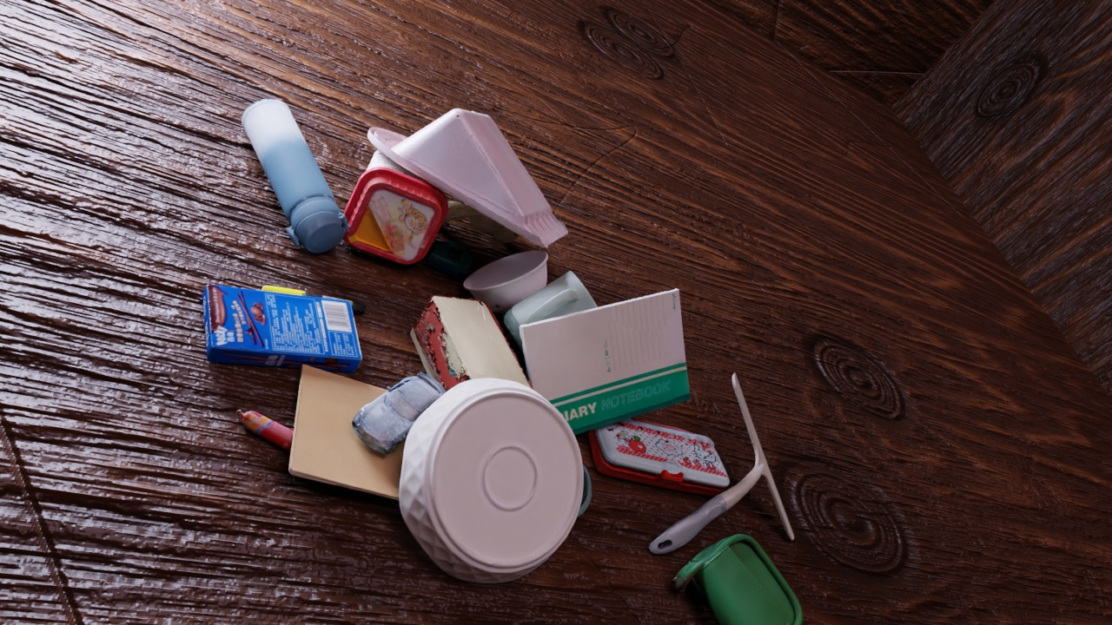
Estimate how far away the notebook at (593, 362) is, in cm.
97.2
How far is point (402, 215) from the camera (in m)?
0.974
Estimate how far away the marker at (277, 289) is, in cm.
90.9
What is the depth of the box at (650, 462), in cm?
102.9
